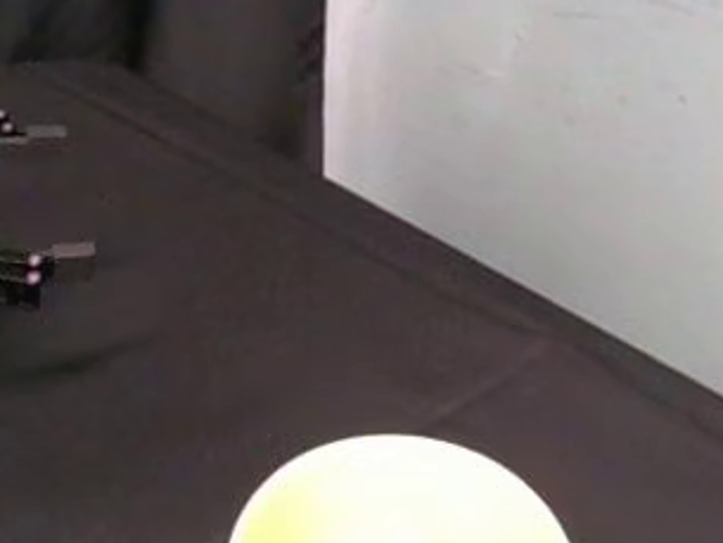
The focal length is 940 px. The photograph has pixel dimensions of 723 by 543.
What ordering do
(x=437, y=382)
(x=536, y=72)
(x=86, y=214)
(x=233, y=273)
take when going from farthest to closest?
(x=536, y=72) > (x=86, y=214) > (x=233, y=273) > (x=437, y=382)

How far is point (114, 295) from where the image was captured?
1.781 ft

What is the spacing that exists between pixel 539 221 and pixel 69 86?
0.45m

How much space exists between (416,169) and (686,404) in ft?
1.88

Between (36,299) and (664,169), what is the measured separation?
56.0 centimetres

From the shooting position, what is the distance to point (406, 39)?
975mm

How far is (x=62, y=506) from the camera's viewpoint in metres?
0.40

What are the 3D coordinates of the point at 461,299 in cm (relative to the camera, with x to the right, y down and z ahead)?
(5.9, 1.8, 56.3)

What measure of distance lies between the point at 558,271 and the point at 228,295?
17.56 inches

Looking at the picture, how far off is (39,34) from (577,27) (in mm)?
478

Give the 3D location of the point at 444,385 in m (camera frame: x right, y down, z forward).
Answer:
(0.043, 0.060, 0.489)

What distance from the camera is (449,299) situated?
0.56m

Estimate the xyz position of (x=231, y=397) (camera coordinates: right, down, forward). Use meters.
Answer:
(-0.066, 0.064, 0.469)

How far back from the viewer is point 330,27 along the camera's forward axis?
1.06m

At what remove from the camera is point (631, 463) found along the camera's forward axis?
44.7 cm

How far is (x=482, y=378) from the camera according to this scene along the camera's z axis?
19.60 inches

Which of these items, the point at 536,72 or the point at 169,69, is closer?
the point at 536,72

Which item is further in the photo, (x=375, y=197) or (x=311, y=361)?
(x=375, y=197)

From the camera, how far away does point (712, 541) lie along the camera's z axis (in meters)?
0.41

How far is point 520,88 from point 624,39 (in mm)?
121

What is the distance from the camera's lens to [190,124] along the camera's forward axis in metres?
0.77

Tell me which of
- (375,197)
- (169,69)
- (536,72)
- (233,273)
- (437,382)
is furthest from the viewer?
(375,197)
